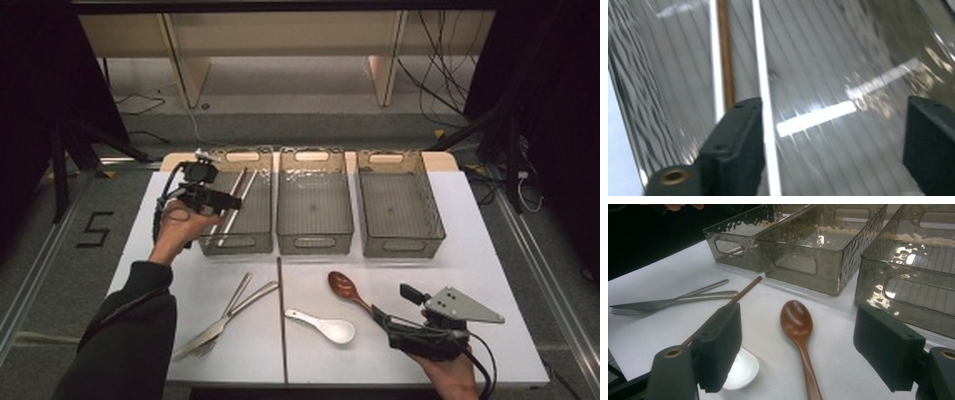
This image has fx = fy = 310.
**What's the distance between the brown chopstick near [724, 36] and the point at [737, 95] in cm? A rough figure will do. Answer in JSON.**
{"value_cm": 5}

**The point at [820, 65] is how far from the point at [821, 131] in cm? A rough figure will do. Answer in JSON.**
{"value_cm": 5}

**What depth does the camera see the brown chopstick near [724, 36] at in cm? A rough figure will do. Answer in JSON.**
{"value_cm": 23}

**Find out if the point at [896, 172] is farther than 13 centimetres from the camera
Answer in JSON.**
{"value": true}

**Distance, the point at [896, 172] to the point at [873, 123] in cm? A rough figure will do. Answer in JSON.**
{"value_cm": 4}

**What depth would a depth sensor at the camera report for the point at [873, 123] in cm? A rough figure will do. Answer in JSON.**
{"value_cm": 21}

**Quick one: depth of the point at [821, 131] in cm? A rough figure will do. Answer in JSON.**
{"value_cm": 21}

